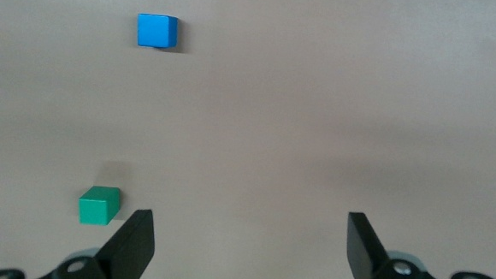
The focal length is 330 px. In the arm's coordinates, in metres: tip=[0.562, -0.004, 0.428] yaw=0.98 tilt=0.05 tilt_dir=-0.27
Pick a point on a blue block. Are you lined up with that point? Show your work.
Blue block: at (156, 30)
Where the gripper would land: (263, 94)
Gap right in the picture ≈ -0.163 m
Gap up in the picture ≈ 0.110 m
Picture right, in the arm's axes = (cos(yaw), sin(yaw)) = (cos(0.98), sin(0.98)) = (0.557, 0.830)
Picture up, in the arm's axes = (-sin(yaw), cos(yaw)) = (-0.830, 0.557)
Move = gap right · picture right + gap up · picture up = -0.163 · (0.557, 0.830) + 0.110 · (-0.830, 0.557) = (-0.182, -0.074) m
Goal = tip + move = (0.562, -0.004) + (-0.182, -0.074) = (0.380, -0.078) m
Length of the move = √((-0.182)² + (-0.074)²) = 0.196 m
Lined up (within 0.02 m)? 0.196 ≥ 0.02, so no
